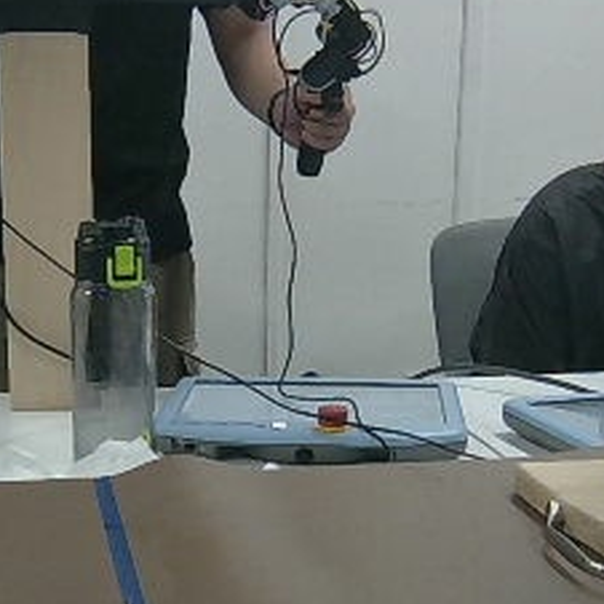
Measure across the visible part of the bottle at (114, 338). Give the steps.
Actual span ≈ 6.4 cm
Endpoints: (73, 338), (153, 338)
Span in the image = 153 − 73 = 80 px
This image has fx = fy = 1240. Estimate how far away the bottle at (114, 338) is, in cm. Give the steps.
Distance = focal length × actual span ÷ span in the image = 1240 × 6.4 ÷ 80 = 99.2 cm
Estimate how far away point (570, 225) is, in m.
1.821
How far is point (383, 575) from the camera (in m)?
0.599
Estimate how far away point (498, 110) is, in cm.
270.9
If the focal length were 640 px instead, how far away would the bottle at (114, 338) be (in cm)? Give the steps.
Distance = focal length × actual span ÷ span in the image = 640 × 6.4 ÷ 80 = 51.2 cm
